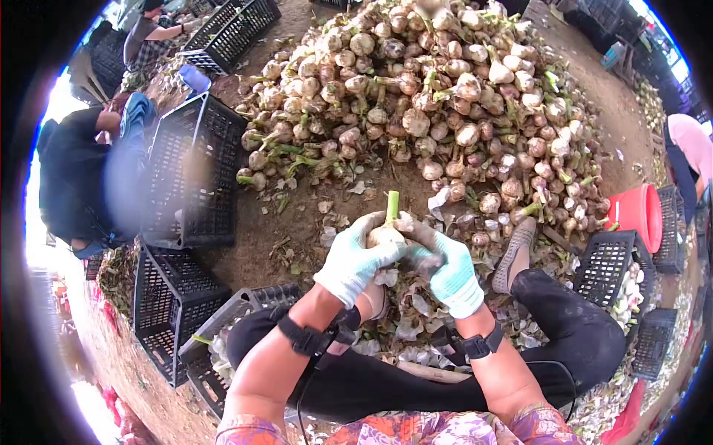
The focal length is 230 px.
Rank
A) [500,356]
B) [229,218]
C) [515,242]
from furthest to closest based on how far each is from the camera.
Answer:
[229,218] > [515,242] > [500,356]

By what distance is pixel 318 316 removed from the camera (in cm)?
23.6

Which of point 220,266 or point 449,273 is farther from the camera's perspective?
point 220,266

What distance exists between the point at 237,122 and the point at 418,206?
63.2 cm

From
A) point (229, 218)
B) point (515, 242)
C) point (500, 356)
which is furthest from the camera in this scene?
point (229, 218)

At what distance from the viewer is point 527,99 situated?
0.403 metres

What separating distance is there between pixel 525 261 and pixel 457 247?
1.256 feet

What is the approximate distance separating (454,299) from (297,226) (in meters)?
0.487

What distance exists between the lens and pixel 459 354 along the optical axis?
0.917 ft

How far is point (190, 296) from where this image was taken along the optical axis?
437 millimetres

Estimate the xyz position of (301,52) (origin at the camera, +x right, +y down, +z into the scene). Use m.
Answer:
(-0.240, -0.556, 0.531)

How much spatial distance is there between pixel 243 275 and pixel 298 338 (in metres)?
0.516

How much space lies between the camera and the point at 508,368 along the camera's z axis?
219mm

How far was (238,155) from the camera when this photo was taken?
0.613 meters

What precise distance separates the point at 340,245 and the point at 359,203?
35.4 centimetres

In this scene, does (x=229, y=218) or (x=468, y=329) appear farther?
(x=229, y=218)

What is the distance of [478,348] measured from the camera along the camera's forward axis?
0.243 meters

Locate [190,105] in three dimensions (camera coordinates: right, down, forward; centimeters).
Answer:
(-57.6, -38.1, 44.5)

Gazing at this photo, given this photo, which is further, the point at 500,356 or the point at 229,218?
the point at 229,218

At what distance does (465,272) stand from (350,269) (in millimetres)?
135

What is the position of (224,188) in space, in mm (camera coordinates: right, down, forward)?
(-464, -123, 576)

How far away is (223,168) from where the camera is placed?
0.563 meters

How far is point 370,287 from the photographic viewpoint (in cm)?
51.4
